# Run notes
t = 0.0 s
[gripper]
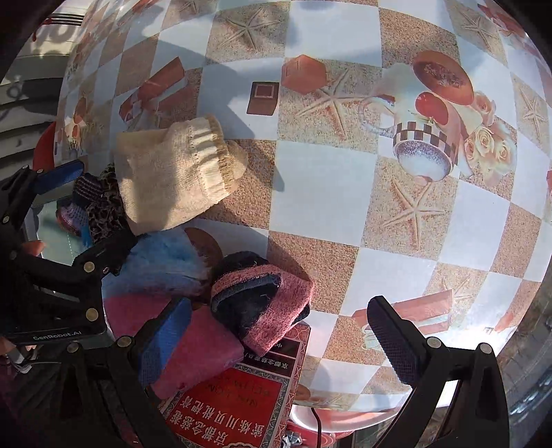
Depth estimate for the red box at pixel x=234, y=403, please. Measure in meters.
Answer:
0.100
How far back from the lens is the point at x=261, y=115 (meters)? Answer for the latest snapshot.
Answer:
0.127
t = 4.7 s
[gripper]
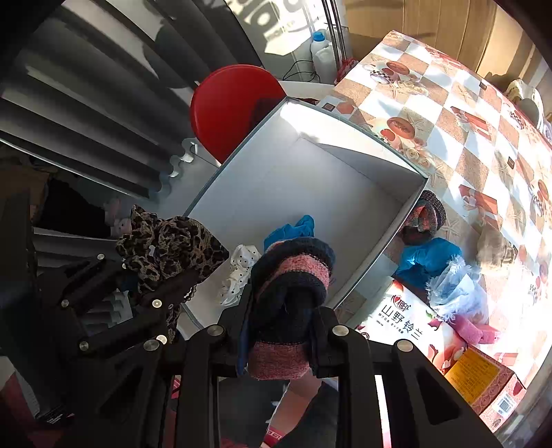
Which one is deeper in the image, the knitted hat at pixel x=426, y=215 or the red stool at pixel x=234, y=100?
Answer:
red stool
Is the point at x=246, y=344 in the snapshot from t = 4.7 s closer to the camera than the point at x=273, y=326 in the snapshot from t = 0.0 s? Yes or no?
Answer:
Yes
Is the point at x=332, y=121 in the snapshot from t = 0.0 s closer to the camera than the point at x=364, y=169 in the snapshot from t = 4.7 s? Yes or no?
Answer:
Yes
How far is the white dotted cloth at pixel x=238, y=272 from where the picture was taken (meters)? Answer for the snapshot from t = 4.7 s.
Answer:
0.251
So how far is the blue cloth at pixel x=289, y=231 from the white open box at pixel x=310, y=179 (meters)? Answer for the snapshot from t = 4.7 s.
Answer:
0.112
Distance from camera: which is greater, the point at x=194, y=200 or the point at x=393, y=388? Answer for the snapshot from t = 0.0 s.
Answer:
point at x=393, y=388
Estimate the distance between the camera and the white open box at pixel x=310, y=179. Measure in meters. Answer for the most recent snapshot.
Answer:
0.311
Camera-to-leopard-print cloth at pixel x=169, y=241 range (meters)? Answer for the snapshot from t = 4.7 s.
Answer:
0.138
